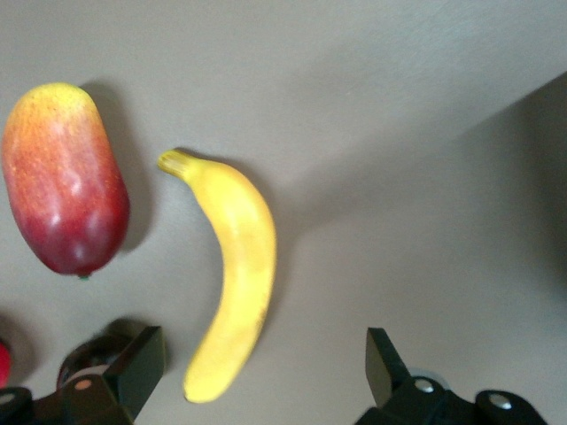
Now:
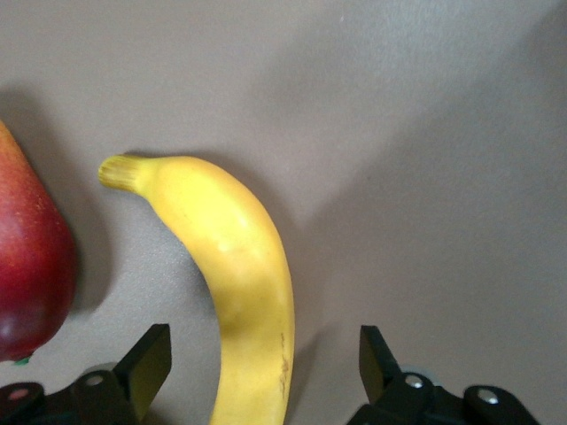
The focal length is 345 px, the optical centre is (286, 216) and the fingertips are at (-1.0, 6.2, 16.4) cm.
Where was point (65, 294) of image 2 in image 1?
[119, 238]
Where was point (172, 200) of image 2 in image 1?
[211, 194]
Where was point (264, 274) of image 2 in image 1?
[261, 254]
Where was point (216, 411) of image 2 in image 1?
[209, 333]
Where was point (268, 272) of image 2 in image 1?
[264, 253]
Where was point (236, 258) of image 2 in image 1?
[246, 240]
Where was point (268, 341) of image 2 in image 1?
[254, 297]
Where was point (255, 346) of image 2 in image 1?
[245, 298]
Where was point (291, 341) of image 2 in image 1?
[269, 299]
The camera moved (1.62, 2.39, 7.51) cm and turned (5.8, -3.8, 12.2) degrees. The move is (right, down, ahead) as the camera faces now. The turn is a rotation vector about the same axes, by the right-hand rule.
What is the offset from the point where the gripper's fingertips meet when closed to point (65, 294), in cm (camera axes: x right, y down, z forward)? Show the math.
Same point in image 1: (119, 238)
Lens distortion: small
Without the rotation = (119, 238) rotated by (-5.8, 3.8, -12.2) degrees = (156, 304)
Parallax in x = 156 − 65 = 91 px
Pixels from centre = 156 − 286 = -130 px
Depth = (focal length × move right − pixels from centre × move ahead) / parallax = (345 × 1.62 − (-130) × 7.51) / 91 = (558.9 − (-976.3)) / 91 = 1535.2 / 91 = 16.9 cm
Right of the camera ≈ -11.0 cm
Down from the camera ≈ 3.9 cm
Offset = (right, down, depth) − fingertips = (-11.0, 3.9, 16.9) − (-1.0, 6.2, 16.4) = (-10.0, -2.3, 0.5) cm
Between the fingers? no
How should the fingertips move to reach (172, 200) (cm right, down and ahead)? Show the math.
Same point in image 1: (211, 194)
Lens distortion: small
Without the rotation = (211, 194) rotated by (-5.8, 3.8, -12.2) degrees = (235, 243)
Parallax in x = 235 − 172 = 63 px
Pixels from centre = 235 − 286 = -51 px
Depth = (focal length × move right − pixels from centre × move ahead) / parallax = (345 × 1.62 − (-51) × 7.51) / 63 = (558.9 − (-383.01)) / 63 = 941.91 / 63 = 15.0 cm
Right of the camera = (x − centre x) × depth / focal length = (172 − 286) × 15.0 / 345 = -5.0 cm
Down from the camera = (y − centre y) × depth / focal length = (200 − 216) × 15.0 / 345 = -0.7 cm
Offset = (right, down, depth) − fingertips = (-5.0, -0.7, 15.0) − (-1.0, 6.2, 16.4) = (-4.0, -6.9, -1.4) cm
Between the fingers? no
